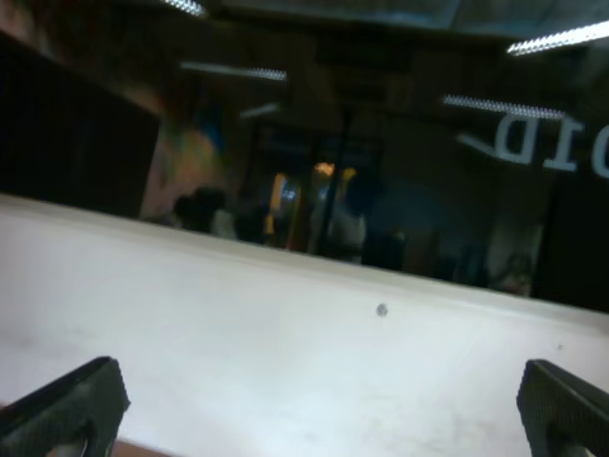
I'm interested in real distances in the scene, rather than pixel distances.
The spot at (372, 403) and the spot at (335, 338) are 0.120m apart.
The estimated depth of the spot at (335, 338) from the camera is 0.686m.
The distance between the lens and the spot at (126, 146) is 0.819m.
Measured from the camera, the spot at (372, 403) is 0.671m away.
